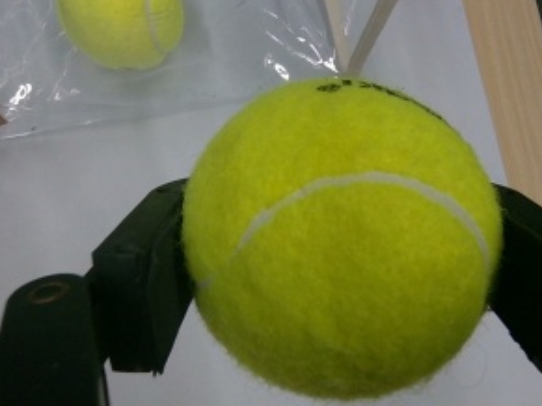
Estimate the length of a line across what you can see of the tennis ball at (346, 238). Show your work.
Real size: about 5.9 cm
Endpoints: (183, 238), (500, 238)
Size in the image = 500 - 183 = 317 px
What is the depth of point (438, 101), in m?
0.32
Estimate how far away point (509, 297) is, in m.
0.08
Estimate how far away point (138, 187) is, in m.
0.26
